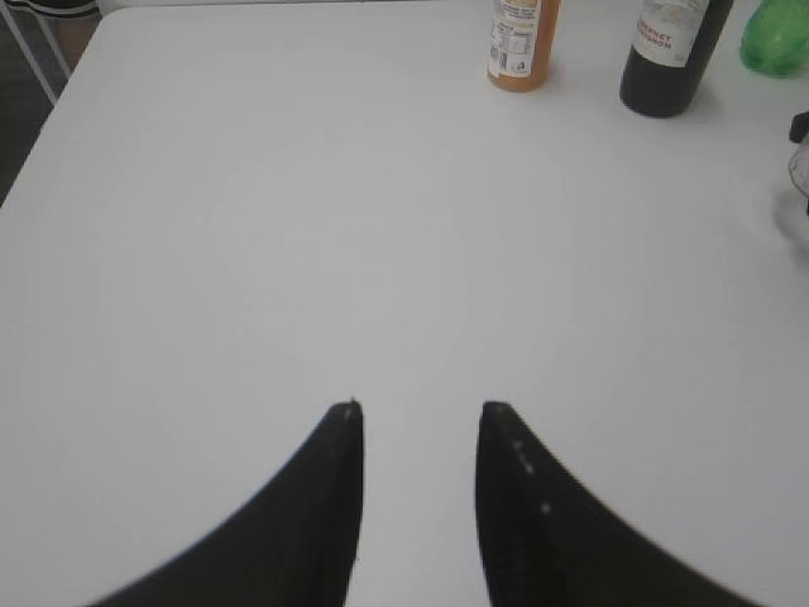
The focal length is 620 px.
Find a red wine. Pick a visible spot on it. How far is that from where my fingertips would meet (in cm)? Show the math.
Where the fingertips would meet: pixel (419, 453), depth ≈ 12.0 cm
Red wine: pixel (678, 30), depth ≈ 45.0 cm
Forward = object depth − fingertip depth = 45.0 − 12.0 = 33.0 cm
Right of the fingertips ≈ 19.1 cm
Down from the fingertips ≈ -21.6 cm
Distance = √(forward² + right² + down²) = √(33.0² + 19.1² + (-21.6)²) = 43.8 cm
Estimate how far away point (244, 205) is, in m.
0.45
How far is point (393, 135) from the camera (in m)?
0.51
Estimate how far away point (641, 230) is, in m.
0.44
